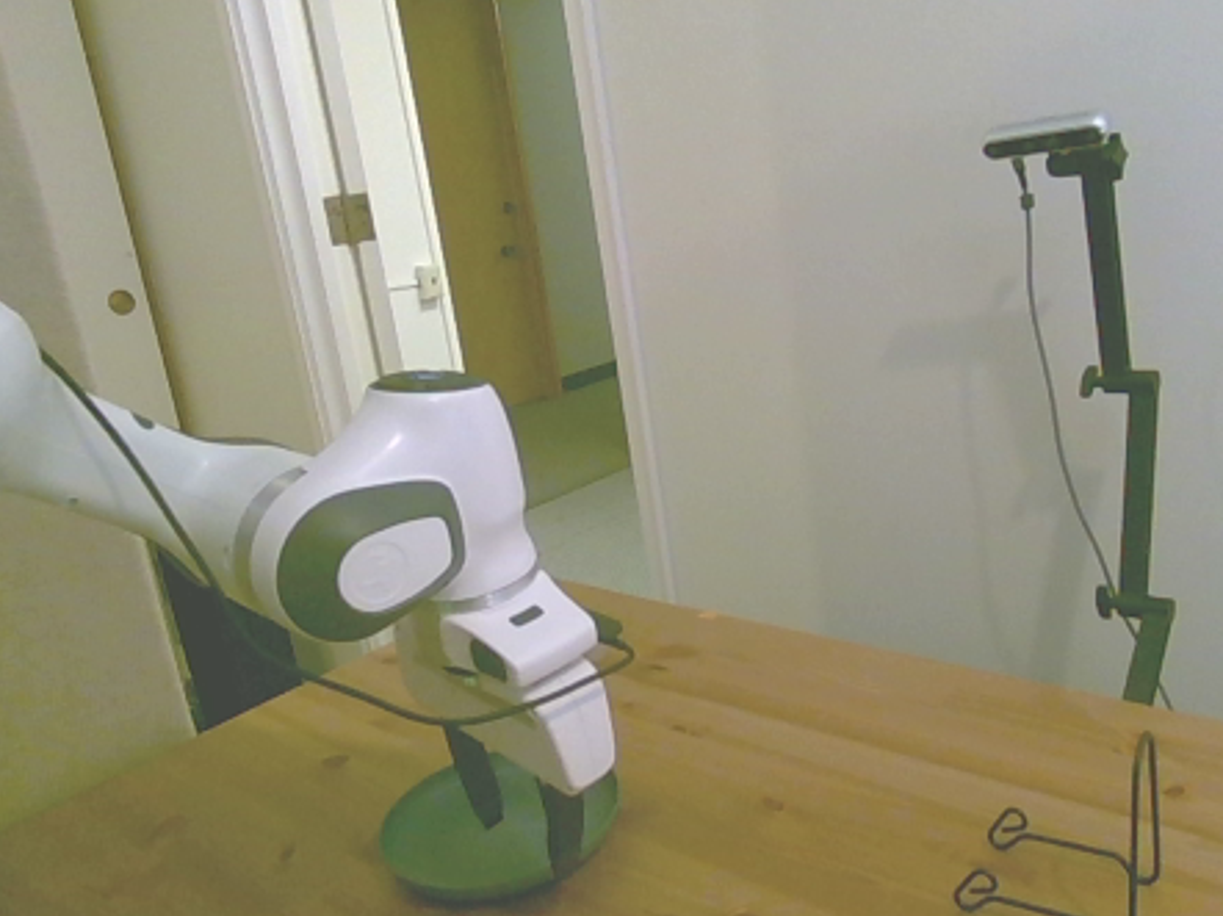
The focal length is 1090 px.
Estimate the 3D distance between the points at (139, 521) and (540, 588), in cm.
23.1
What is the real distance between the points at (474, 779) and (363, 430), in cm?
29.8
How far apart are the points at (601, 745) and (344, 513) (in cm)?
21.5
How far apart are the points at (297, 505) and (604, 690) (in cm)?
21.4
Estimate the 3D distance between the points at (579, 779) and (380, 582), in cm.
17.6
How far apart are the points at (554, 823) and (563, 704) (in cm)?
11.2
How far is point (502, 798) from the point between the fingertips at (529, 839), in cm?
4.3
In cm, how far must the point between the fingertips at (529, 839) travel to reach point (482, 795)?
4.7
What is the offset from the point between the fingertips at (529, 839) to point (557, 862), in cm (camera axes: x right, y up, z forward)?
2.5, 0.2, -4.7
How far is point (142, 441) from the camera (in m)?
0.60
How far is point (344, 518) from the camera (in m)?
0.57
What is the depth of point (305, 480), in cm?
58.7
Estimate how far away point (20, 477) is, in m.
0.54
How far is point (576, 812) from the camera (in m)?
0.72
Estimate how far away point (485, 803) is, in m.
0.79
